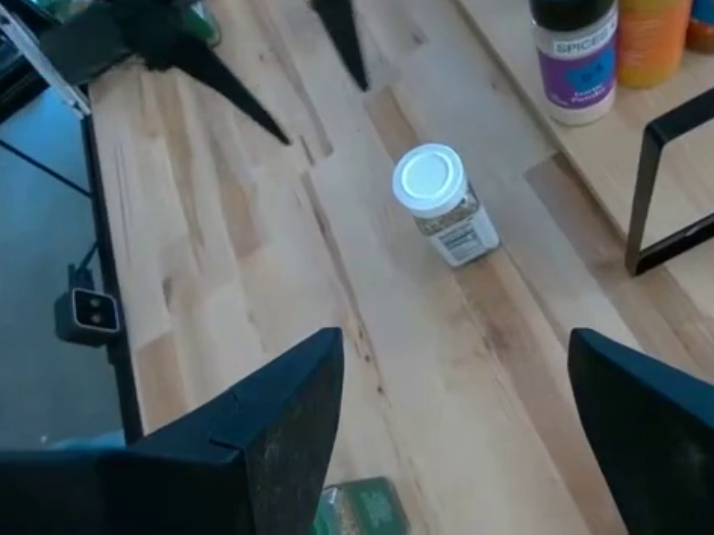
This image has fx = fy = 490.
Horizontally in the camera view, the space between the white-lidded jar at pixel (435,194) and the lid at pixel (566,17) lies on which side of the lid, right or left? left
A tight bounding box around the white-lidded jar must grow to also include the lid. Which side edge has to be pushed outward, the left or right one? right
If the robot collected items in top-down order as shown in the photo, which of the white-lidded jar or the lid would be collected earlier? the lid
